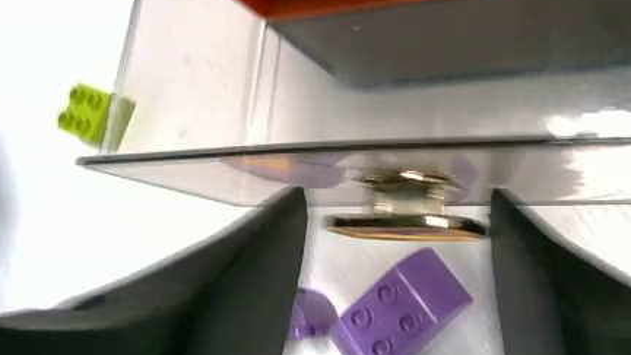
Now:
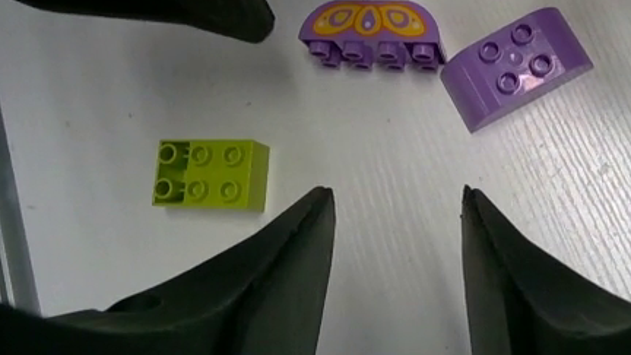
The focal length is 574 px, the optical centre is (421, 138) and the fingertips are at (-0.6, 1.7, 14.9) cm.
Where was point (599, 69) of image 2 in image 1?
[481, 298]
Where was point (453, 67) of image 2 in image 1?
[340, 331]
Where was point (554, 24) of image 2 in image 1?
[426, 268]
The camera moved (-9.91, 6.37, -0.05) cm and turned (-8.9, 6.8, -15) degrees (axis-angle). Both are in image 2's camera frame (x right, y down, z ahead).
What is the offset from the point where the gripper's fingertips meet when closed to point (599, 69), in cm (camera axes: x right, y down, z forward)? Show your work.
In image 1: (481, 298)
Lens distortion: small
Without the rotation = (481, 298) rotated by (8.9, -6.8, 15) degrees = (382, 207)
Parallax in x = 382 - 599 = -217 px
Pixels from centre = 382 - 421 = -39 px
Depth = (focal length * move right - pixels from centre * move ahead) / parallax = (574 * (-9.91) - (-39) * (-0.05)) / (-217) = (-5688.34 - 1.95) / (-217) = -5690.29 / (-217) = 26.2 cm
Right of the camera = (x - centre x) * depth / focal length = (599 - 421) * 26.2 / 574 = 8.1 cm
Down from the camera = (y - centre y) * depth / focal length = (69 - 138) * 26.2 / 574 = -3.1 cm
Offset = (right, down, depth) - fingertips = (8.1, -3.1, 26.2) - (-0.6, 1.7, 14.9) = (8.7, -4.8, 11.3) cm
Would the fingertips close on that exact spot? no
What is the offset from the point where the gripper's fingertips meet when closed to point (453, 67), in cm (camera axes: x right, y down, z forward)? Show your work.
In image 1: (340, 331)
Lens distortion: small
Without the rotation = (340, 331) rotated by (8.9, -6.8, 15) degrees = (238, 205)
Parallax in x = 238 - 453 = -215 px
Pixels from centre = 238 - 421 = -183 px
Depth = (focal length * move right - pixels from centre * move ahead) / parallax = (574 * (-9.91) - (-183) * (-0.05)) / (-215) = (-5688.34 - 9.15) / (-215) = -5697.49 / (-215) = 26.5 cm
Right of the camera = (x - centre x) * depth / focal length = (453 - 421) * 26.5 / 574 = 1.5 cm
Down from the camera = (y - centre y) * depth / focal length = (67 - 138) * 26.5 / 574 = -3.3 cm
Offset = (right, down, depth) - fingertips = (1.5, -3.3, 26.5) - (-0.6, 1.7, 14.9) = (2.1, -5.0, 11.6) cm
Would the fingertips close on that exact spot? no
